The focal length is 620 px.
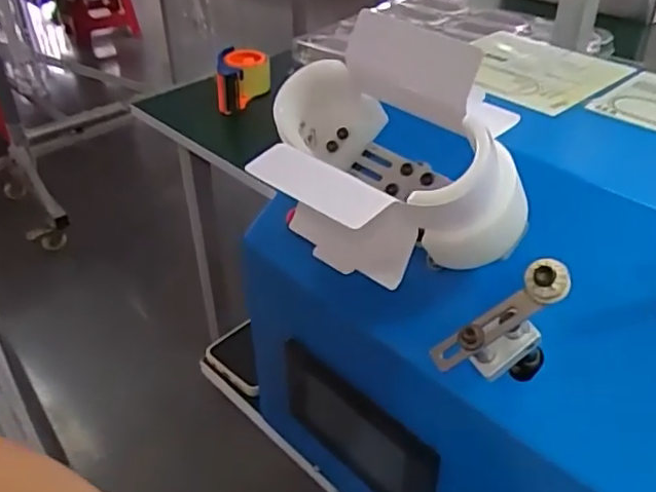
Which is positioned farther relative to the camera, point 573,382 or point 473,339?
point 573,382

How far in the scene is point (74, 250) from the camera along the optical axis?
7.398 feet

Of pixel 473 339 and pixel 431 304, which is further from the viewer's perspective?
pixel 431 304

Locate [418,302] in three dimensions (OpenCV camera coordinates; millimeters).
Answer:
(53, 33, 362)

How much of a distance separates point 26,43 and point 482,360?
2127mm

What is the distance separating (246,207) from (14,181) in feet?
4.467

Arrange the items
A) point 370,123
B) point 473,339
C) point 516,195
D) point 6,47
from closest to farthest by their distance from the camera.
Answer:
point 473,339 → point 516,195 → point 370,123 → point 6,47

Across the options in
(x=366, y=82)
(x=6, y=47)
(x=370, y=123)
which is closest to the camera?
(x=366, y=82)

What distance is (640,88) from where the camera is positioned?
445mm

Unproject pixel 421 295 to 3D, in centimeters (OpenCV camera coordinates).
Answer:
(5.4, 2.9, 36.3)

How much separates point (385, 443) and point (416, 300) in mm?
103

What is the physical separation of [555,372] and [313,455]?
0.257 metres

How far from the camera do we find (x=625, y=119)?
0.415 meters

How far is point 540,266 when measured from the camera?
0.256 metres

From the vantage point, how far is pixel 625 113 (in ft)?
1.383

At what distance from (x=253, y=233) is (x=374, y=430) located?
159 millimetres

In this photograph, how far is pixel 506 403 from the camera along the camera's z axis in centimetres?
32.0

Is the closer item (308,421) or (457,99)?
(457,99)

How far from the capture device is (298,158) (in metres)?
0.313

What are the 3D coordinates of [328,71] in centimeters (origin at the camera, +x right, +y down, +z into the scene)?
(0.0, -9.4, 33.4)

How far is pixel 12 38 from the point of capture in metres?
1.960

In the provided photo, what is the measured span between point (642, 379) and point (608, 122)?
0.189 m

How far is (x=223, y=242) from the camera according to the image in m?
1.267
